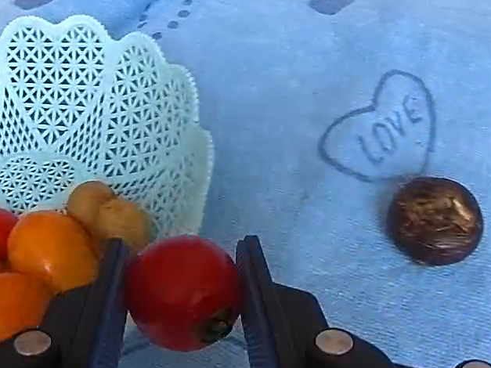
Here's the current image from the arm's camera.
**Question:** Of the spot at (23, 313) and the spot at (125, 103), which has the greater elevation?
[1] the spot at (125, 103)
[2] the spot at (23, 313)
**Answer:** 2

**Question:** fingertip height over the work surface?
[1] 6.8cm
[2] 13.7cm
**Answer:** 1

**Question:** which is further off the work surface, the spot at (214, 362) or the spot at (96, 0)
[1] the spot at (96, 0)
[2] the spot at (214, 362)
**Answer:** 1

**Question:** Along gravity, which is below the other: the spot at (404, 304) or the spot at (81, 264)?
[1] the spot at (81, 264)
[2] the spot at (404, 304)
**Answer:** 2

